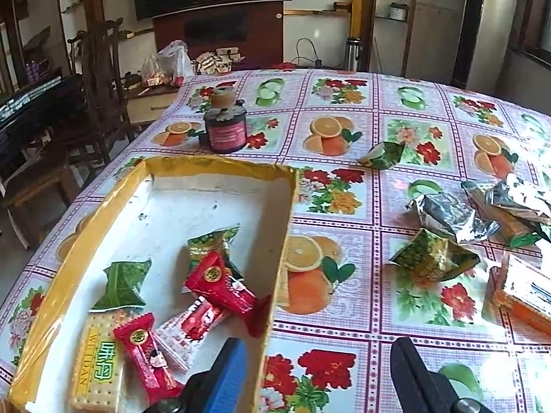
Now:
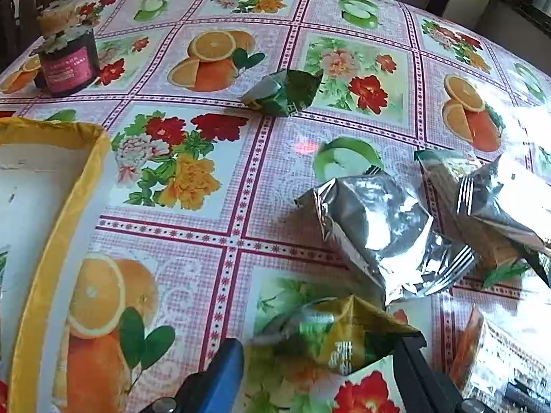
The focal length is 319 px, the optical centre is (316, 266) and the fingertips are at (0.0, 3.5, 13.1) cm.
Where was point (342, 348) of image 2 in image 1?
[442, 255]
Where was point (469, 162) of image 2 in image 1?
[492, 184]
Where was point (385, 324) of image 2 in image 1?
[460, 249]
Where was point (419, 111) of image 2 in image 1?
[460, 160]
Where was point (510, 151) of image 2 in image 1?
[520, 175]
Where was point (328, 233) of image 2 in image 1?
[424, 219]
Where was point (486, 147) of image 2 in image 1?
[504, 176]
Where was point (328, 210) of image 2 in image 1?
[422, 208]
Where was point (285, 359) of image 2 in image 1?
[413, 274]
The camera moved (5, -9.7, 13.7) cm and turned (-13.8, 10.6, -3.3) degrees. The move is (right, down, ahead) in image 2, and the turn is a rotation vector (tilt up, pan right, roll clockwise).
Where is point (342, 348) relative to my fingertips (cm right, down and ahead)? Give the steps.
Same point in image 1: (442, 255)
Lens distortion: small
Without the rotation = (442, 255) rotated by (13.8, -10.6, 3.3) degrees = (383, 184)
Disparity in y = 184 - 348 = -164 px
Pixels from centre = 184 - 266 = -82 px
Depth = (focal length × move down - pixels from centre × move ahead) / disparity = (319 × (-9.7) - (-82) × 13.7) / (-164) = (-3094.3 - (-1123.4)) / (-164) = -1970.9 / (-164) = 12.0 cm
Right of the camera = (x - centre x) × depth / focal length = (342 - 316) × 12.0 / 319 = 1.0 cm
Down from the camera = (y - centre y) × depth / focal length = (348 - 266) × 12.0 / 319 = 3.1 cm
From the fingertips = (right, down, depth) - fingertips = (1.0, 3.1, 12.0) - (0.0, 3.5, 13.1) = (1.0, -0.4, -1.1) cm
Between the fingers? yes
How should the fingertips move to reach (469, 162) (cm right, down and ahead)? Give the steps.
Same point in image 1: (492, 184)
Lens distortion: noticeable, but triangulation still works here
Without the rotation = (492, 184) rotated by (13.8, -10.6, 3.3) degrees = (439, 115)
Disparity in y = 115 - 162 = -47 px
Pixels from centre = 115 - 266 = -151 px
Depth = (focal length × move down - pixels from centre × move ahead) / disparity = (319 × (-9.7) - (-151) × 13.7) / (-47) = (-3094.3 - (-2068.7)) / (-47) = -1025.6 / (-47) = 21.8 cm
Right of the camera ≈ 12.0 cm
Down from the camera ≈ -8.0 cm
From the fingertips = (right, down, depth) - fingertips = (12.0, -8.0, 21.8) - (0.0, 3.5, 13.1) = (12.0, -11.5, 8.7) cm
Between the fingers? no
